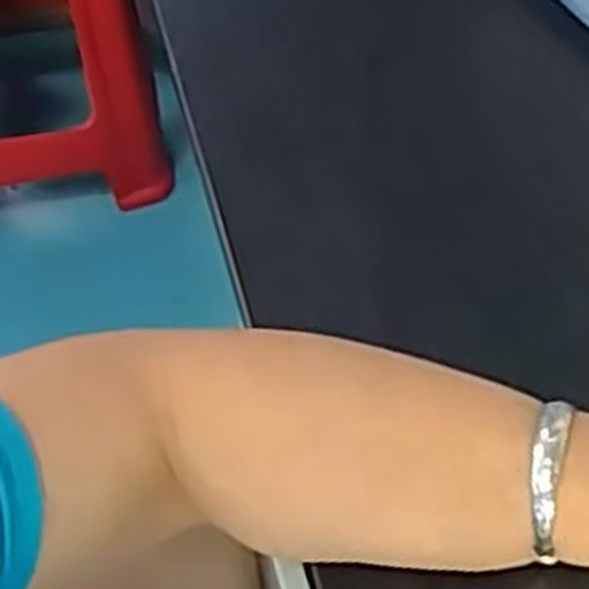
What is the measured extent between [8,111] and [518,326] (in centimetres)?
126.0

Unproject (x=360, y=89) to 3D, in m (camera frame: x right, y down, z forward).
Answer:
(0.035, -0.108, 0.593)

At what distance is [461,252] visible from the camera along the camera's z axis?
54.5cm

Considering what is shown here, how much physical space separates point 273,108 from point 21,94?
113.1 centimetres

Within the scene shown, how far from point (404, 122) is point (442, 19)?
0.08 m

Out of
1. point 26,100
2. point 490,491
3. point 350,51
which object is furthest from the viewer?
point 26,100

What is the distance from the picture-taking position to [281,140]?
22.93 inches

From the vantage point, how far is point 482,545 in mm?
419

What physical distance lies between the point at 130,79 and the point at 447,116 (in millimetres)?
879

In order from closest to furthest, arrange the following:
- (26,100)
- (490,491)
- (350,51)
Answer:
(490,491) < (350,51) < (26,100)

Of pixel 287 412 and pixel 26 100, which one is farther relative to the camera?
pixel 26 100

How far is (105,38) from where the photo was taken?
1.34m

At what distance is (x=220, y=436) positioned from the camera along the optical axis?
1.370ft

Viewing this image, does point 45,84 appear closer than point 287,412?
No

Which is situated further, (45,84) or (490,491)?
(45,84)

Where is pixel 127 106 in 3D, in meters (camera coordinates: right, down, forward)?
(-0.212, -0.238, 1.418)

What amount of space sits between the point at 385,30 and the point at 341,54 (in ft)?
0.10

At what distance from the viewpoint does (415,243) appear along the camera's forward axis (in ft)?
1.79

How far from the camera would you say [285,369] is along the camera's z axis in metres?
0.43

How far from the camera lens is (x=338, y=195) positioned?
55.8 centimetres

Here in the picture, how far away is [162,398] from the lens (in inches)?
16.58

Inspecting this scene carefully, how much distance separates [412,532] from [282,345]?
84mm

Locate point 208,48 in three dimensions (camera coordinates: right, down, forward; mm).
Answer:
(-47, -135, 610)
